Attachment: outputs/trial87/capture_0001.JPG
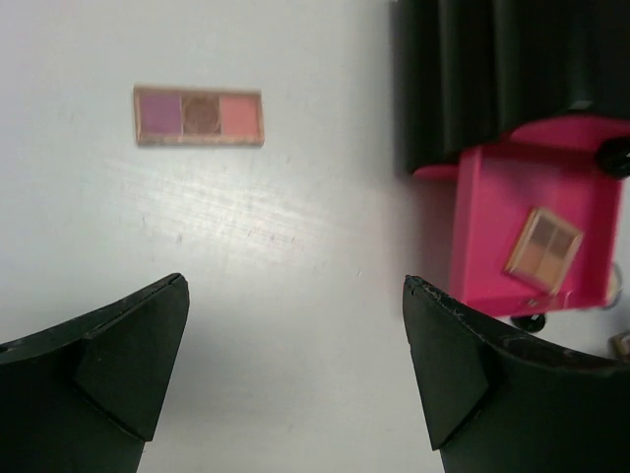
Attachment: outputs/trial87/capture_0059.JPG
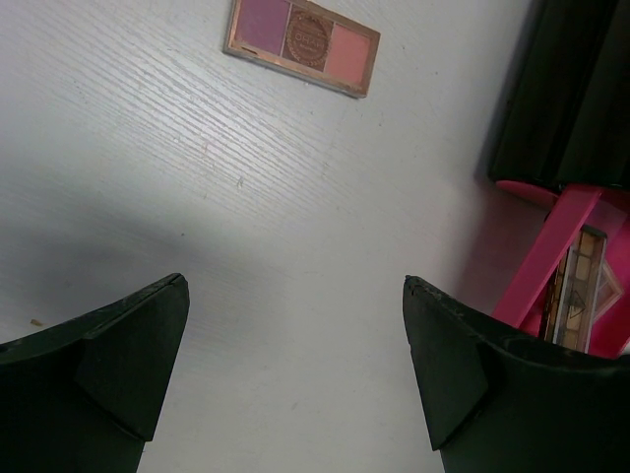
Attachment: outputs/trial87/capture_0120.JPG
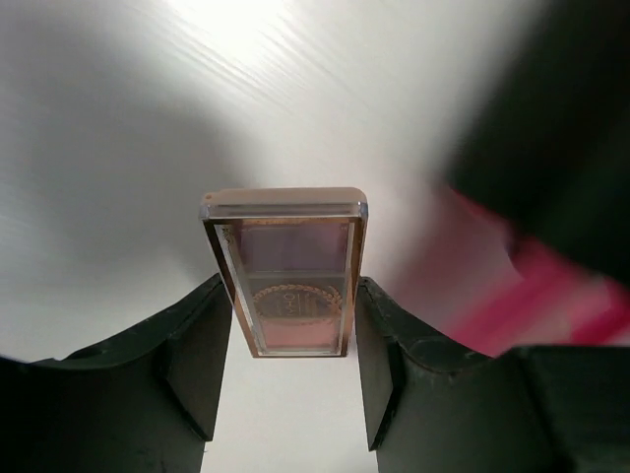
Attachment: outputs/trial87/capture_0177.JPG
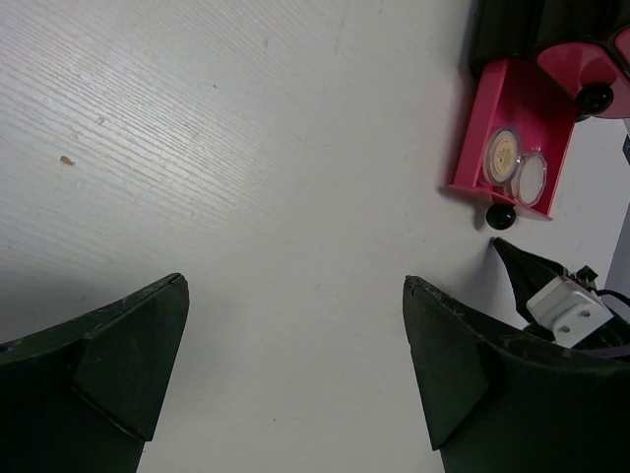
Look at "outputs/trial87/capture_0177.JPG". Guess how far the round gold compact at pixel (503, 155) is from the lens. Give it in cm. 39.9 centimetres.
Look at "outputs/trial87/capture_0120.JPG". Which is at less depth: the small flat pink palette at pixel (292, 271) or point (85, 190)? The small flat pink palette at pixel (292, 271).
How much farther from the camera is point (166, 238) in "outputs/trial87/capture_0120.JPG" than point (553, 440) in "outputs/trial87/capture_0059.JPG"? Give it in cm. 12.5 centimetres.
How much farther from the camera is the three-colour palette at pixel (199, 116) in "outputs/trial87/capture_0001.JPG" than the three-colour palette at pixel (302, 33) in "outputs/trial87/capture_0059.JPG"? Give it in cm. 7.0 centimetres.
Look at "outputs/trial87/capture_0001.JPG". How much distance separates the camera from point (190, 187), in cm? 32.7 centimetres.
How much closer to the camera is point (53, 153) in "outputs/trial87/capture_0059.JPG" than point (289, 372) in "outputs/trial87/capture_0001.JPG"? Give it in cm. 12.4 centimetres.
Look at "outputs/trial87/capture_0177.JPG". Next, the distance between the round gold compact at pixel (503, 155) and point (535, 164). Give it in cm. 5.9 centimetres.
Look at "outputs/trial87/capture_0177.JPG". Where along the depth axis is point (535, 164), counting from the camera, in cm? 42.7 centimetres.
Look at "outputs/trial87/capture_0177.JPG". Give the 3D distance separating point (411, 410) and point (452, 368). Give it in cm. 37.0 centimetres.
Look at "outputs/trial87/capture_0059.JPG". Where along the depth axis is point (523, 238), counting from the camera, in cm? 39.7 centimetres.
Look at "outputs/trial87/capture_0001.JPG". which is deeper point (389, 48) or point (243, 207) Point (389, 48).
